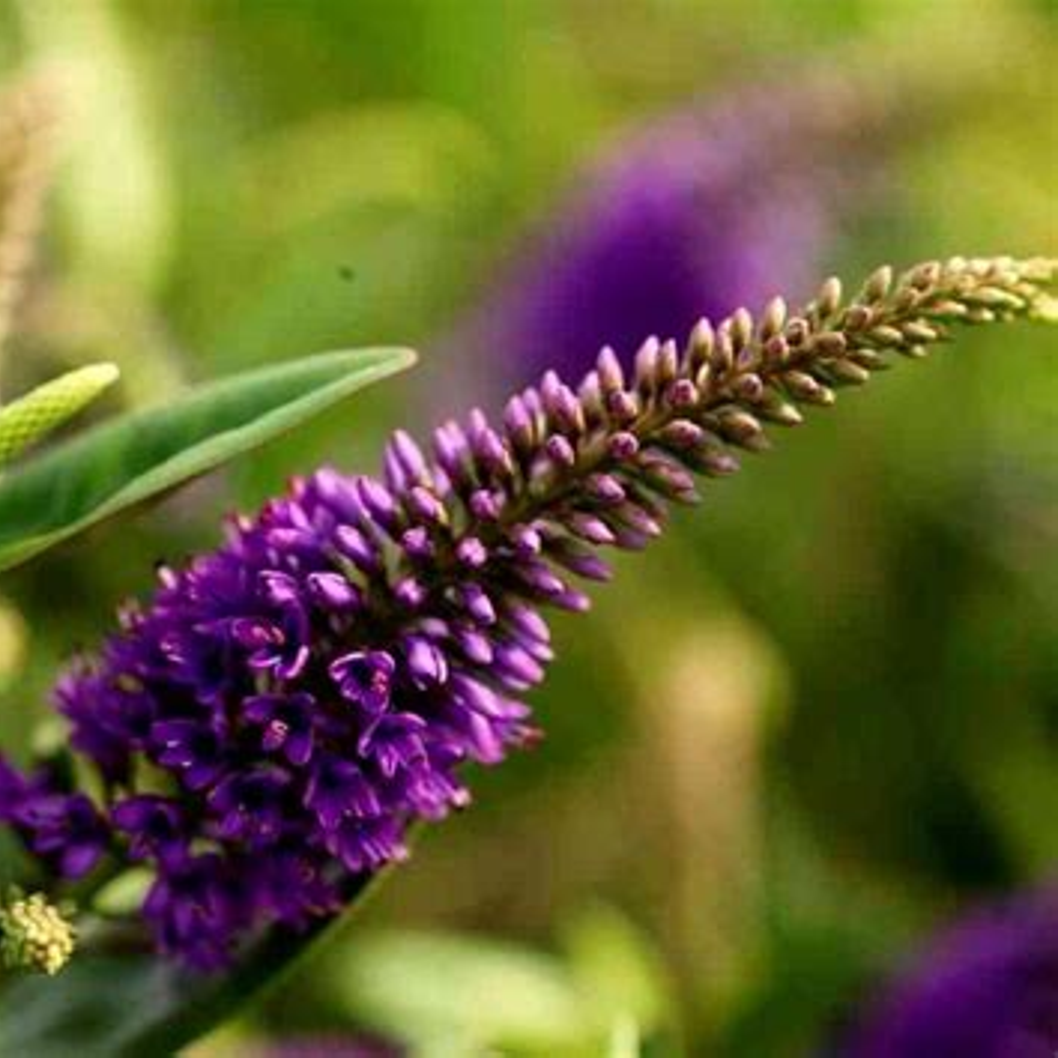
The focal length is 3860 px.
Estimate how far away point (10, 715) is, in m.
0.40
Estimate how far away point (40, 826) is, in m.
0.28
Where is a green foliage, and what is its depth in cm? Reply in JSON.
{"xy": [124, 470], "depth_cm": 28.1}
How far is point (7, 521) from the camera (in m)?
0.28
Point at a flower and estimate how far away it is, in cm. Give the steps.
Pixel: (688, 222)
Edges: (491, 348), (892, 103)
Apparent size = sqrt((892 - 491)^2 + (348 - 103)^2) = 470 px
Actual size: about 5.2 cm
Distance from the camera = focal length * actual size / apparent size = 3860 * 5.2 / 470 = 42.7 cm
